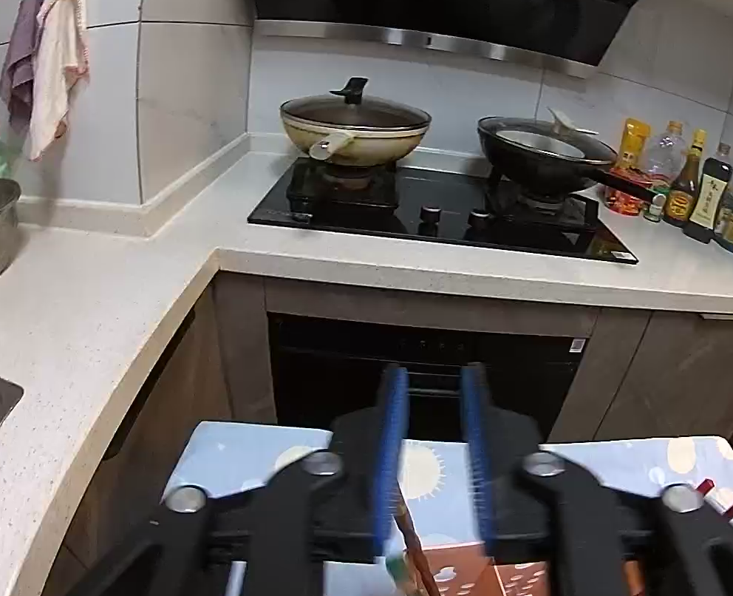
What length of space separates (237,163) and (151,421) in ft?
2.489

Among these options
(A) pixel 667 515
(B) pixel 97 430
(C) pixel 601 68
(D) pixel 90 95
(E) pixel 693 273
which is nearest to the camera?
(A) pixel 667 515

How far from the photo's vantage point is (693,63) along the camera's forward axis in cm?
95.3

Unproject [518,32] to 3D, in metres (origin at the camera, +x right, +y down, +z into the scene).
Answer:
(0.350, -0.639, 0.915)

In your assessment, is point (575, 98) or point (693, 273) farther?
point (575, 98)

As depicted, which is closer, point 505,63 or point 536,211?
point 536,211

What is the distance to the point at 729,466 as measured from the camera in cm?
42.5

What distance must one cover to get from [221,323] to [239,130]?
0.592 m

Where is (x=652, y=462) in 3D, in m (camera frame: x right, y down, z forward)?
(0.330, 0.206, 0.439)

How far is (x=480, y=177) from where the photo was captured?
45.91 inches

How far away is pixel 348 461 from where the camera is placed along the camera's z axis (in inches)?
3.46

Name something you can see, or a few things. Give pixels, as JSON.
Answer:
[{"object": "brown-red chopstick", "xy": [419, 557]}]

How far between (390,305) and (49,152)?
685 millimetres

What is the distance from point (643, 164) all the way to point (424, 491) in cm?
116.2

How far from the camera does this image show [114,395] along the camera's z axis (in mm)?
424

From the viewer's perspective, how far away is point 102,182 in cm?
67.4

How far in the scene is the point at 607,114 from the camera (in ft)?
3.524

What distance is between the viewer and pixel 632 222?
3.295ft
